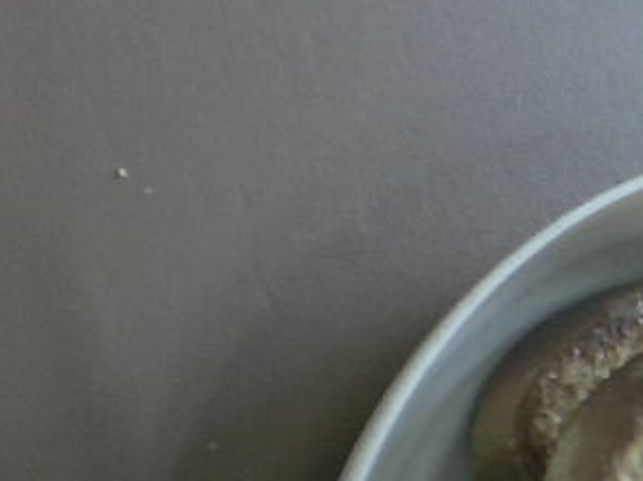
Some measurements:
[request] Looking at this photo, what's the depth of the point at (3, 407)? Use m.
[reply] The z-distance from the camera to the point at (3, 407) is 0.155 metres.
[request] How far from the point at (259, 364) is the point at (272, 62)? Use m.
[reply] Taking depth into account, the point at (272, 62) and the point at (259, 364) are 0.053 metres apart.
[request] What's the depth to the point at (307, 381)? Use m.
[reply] The point at (307, 381) lies at roughly 0.177 metres from the camera.
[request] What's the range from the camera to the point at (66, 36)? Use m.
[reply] Judging by eye, the point at (66, 36) is 0.166 metres from the camera.
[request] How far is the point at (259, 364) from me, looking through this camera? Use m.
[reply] Measured from the camera, the point at (259, 364) is 0.174 metres away.
